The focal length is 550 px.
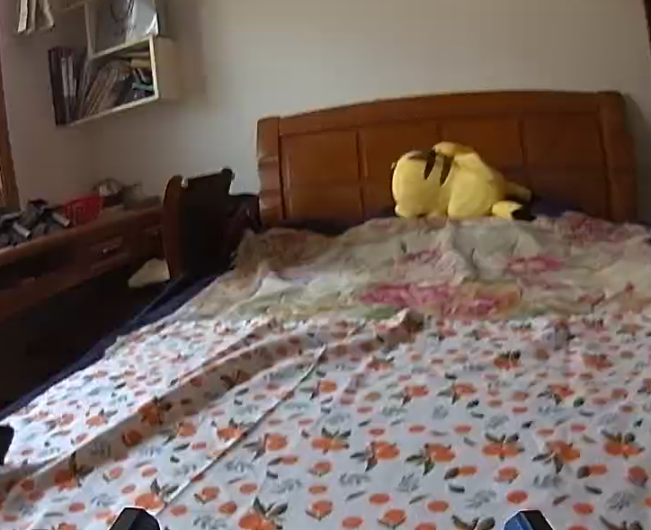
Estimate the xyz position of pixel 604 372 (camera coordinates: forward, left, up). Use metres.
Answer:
(0.689, -0.387, -0.135)

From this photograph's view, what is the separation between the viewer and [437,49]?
201.0 cm

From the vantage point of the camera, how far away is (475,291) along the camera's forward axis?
1150 millimetres

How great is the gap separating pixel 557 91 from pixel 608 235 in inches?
25.76

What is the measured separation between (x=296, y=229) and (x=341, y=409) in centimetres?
133.2

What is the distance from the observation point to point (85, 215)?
1.968m

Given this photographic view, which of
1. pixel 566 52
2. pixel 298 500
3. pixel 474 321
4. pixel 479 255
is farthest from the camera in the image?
pixel 566 52

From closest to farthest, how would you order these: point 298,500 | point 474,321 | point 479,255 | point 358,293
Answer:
1. point 298,500
2. point 474,321
3. point 358,293
4. point 479,255

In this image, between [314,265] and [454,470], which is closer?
[454,470]

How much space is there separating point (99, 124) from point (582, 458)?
2.478 m

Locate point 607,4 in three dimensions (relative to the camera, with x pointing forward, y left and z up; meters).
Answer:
(1.799, -1.065, 1.068)

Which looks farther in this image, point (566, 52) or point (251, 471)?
point (566, 52)

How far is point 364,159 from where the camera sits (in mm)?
2062

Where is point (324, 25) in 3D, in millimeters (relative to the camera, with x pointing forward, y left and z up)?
(2094, 7, 972)

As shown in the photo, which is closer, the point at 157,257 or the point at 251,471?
the point at 251,471

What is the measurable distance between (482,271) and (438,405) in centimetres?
72.5

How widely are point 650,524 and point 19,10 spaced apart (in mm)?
2542

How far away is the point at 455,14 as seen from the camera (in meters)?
1.965

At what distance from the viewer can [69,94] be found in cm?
216.7

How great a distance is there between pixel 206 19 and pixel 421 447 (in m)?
2.149

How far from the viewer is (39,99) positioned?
2.096m

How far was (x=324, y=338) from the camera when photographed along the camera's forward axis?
0.946 m

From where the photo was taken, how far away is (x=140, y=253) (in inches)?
81.39
